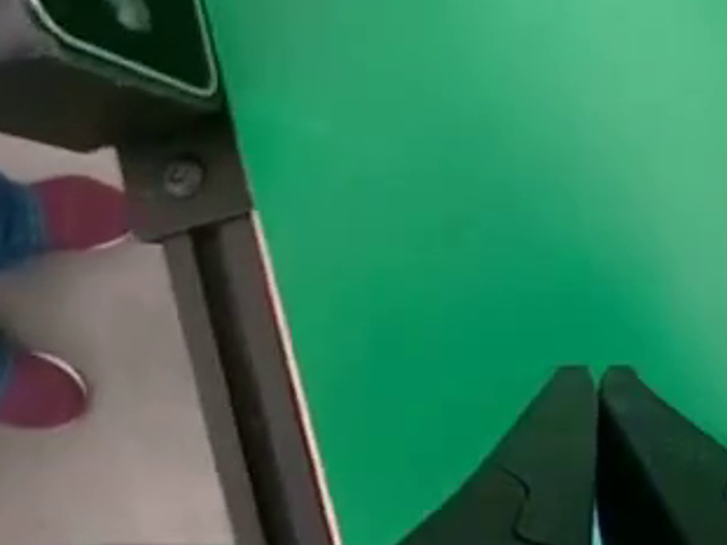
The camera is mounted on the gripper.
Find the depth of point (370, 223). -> 5.8 inches
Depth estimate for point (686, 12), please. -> 5.1 inches
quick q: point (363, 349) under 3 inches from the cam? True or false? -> false
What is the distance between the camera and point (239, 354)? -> 6.3 inches
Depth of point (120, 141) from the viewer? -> 6.0 inches
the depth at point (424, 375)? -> 5.6 inches
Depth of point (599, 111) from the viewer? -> 5.3 inches
